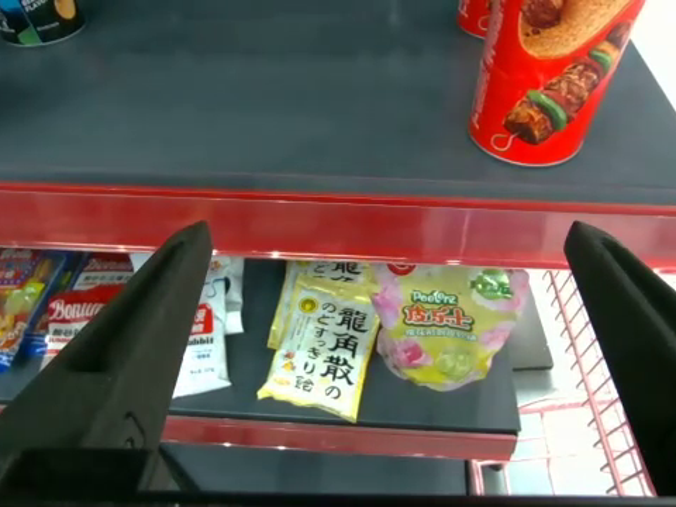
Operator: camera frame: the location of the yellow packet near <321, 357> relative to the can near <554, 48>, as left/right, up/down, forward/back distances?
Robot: Left: 127 mm, down: 227 mm, forward: 407 mm
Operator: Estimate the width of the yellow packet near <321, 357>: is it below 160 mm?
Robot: Yes
